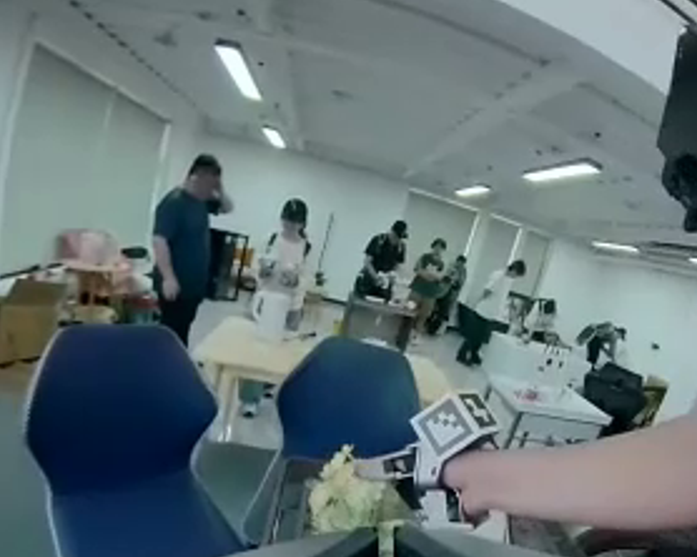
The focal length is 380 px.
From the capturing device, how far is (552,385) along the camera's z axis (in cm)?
208.5

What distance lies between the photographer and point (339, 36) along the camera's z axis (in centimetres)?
283.8

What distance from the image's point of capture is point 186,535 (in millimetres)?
726

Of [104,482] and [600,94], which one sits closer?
[104,482]

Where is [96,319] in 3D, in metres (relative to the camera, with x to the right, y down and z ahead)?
(-2.402, 0.322, 3.297)

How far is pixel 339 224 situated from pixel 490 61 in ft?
11.681

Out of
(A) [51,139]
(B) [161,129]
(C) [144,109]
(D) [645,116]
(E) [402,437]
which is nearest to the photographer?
(E) [402,437]

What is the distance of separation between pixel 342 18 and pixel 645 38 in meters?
1.949

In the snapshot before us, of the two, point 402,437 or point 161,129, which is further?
point 161,129

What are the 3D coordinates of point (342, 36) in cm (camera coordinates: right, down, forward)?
(-7.3, -191.0, 282.7)

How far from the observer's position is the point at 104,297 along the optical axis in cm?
351.1

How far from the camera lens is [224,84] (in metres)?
4.573

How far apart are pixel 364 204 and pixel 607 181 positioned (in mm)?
3324

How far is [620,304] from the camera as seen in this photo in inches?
188.08

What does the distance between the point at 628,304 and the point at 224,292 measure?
6.039 metres

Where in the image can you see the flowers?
[342,503]

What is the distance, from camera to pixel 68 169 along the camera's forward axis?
366.7 centimetres

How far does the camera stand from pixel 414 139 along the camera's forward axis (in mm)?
5007
